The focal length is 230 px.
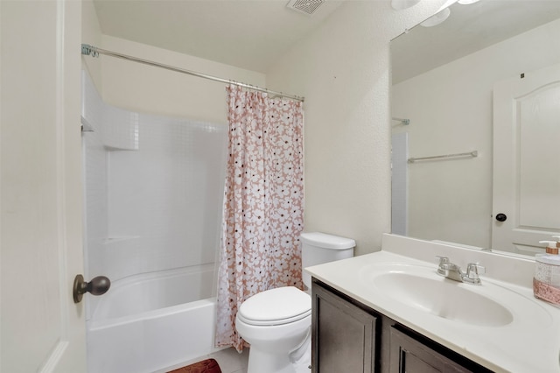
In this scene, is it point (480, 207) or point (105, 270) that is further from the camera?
point (105, 270)

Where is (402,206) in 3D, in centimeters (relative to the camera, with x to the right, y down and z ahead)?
(68, 11, 129)

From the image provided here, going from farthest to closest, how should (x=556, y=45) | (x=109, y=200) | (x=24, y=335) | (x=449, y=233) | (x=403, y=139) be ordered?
(x=109, y=200) → (x=403, y=139) → (x=449, y=233) → (x=556, y=45) → (x=24, y=335)

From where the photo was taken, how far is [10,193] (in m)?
0.33

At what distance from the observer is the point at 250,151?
5.59ft

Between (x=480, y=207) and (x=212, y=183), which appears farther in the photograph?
(x=212, y=183)

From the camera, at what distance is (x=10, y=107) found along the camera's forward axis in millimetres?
327

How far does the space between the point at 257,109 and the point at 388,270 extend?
1.39 metres

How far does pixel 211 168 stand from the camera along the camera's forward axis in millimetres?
2441

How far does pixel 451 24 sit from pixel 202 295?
106 inches

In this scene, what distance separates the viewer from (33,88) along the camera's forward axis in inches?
15.4

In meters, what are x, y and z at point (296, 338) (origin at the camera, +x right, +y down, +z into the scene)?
(0.09, 0.82, 1.25)

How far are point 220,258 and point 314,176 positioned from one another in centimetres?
96

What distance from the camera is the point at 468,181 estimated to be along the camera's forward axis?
1042mm

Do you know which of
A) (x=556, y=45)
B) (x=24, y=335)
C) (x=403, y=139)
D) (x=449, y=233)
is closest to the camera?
(x=24, y=335)

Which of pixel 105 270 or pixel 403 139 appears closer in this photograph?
pixel 403 139

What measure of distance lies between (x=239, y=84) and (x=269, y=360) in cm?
179

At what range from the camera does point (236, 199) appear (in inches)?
65.3

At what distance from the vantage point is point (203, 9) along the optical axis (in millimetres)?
1672

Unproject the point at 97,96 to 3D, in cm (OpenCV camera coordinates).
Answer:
(-128, -63, 163)

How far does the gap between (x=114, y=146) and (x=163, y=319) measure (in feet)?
4.69

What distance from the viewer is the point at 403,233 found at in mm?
1248

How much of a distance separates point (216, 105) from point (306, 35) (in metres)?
1.14
